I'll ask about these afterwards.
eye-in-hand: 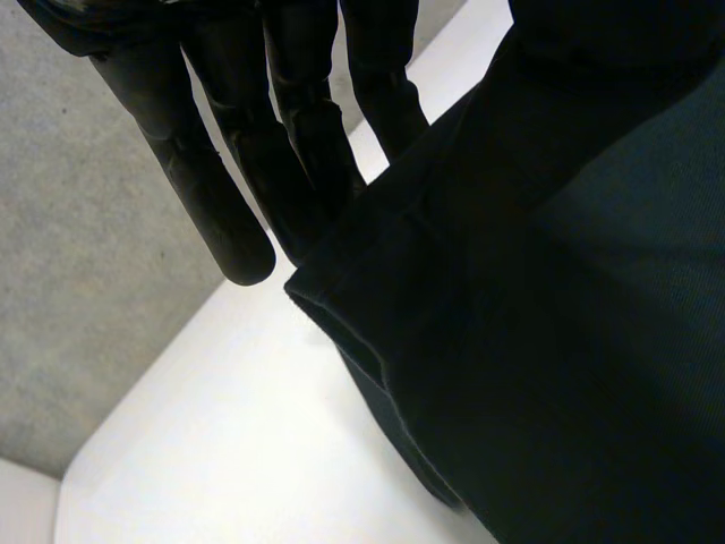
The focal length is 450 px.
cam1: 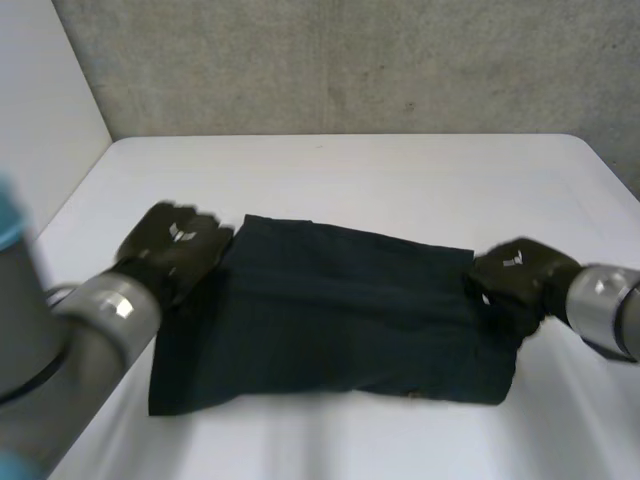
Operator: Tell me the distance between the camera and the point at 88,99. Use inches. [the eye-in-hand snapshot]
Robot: 23.5 inches.
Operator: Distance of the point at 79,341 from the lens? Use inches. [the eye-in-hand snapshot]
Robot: 25.6 inches.
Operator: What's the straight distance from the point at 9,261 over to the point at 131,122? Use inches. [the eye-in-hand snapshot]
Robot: 9.8 inches.
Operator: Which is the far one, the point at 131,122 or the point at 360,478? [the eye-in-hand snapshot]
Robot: The point at 131,122.
